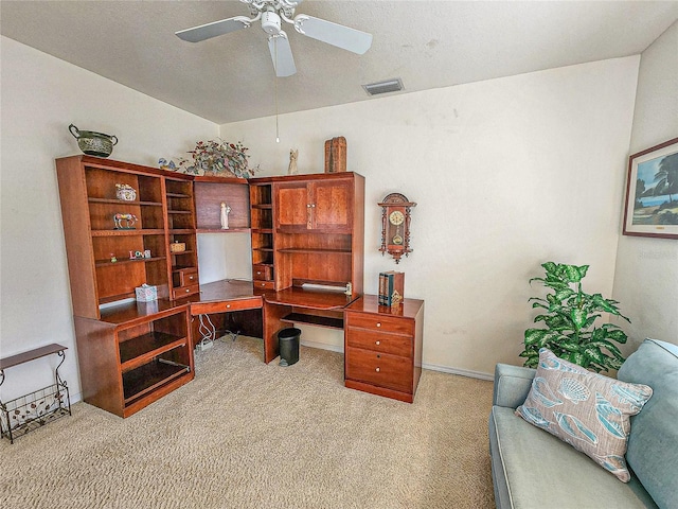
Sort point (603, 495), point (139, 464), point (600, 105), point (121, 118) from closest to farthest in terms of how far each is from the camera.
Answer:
1. point (603, 495)
2. point (139, 464)
3. point (600, 105)
4. point (121, 118)

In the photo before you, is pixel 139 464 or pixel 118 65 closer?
pixel 139 464

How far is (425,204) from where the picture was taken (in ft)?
9.44

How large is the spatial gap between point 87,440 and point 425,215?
3194mm

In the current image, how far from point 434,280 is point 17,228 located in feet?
11.1

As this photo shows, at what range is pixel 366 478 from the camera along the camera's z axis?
177 centimetres

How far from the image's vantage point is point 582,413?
1357 mm

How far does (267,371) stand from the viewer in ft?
9.87

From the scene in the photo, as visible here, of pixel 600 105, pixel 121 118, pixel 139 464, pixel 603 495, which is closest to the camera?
pixel 603 495

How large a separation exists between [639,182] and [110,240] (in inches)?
166

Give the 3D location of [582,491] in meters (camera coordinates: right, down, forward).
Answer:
(0.95, 0.93, 1.16)

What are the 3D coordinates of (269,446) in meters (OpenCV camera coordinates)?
(-0.47, 1.31, 2.02)

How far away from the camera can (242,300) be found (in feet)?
9.81

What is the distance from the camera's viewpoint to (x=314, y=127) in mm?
3248

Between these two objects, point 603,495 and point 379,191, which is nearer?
point 603,495

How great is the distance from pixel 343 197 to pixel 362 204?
0.30 meters

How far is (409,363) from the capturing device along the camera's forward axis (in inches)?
96.8

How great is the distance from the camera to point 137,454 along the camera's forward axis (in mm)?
1946

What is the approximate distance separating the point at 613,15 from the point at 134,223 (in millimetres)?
3848

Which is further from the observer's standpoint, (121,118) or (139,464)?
(121,118)

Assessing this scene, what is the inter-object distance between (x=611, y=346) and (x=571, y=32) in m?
2.02

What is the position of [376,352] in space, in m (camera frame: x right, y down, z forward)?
(0.33, 0.85, 2.57)

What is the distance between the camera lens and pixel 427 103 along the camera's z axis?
9.11 ft
